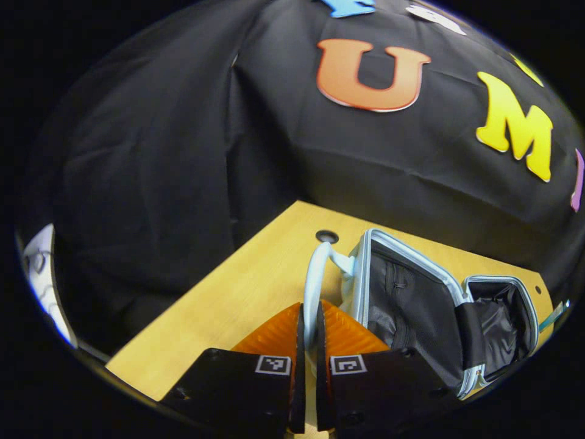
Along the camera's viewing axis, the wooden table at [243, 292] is 25.0 centimeters out.
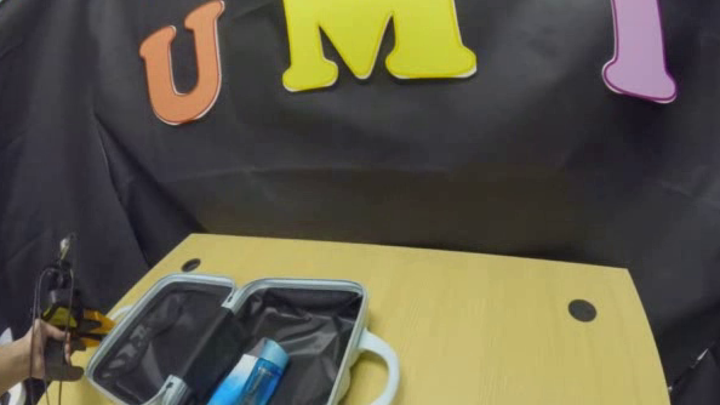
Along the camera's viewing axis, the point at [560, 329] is 53.8 centimeters out.
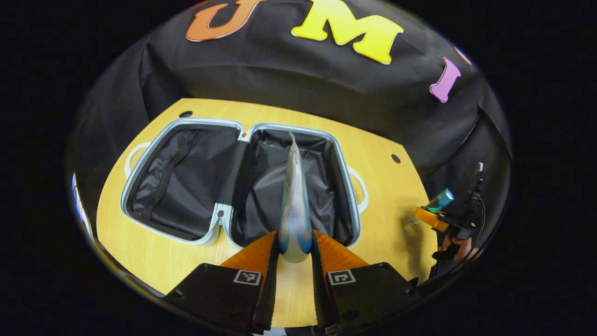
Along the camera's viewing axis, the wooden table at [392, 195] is 38.3 centimeters out.
